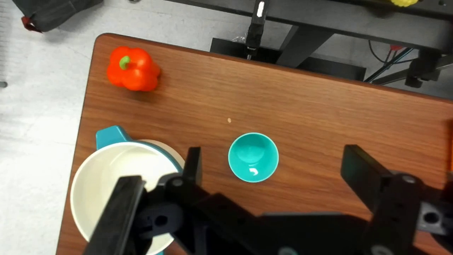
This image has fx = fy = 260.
- How much jaw opening does the empty cup require in mm? Just the number.
= 58
- What's the depth of the empty cup in this frame in mm? Just the number.
= 320
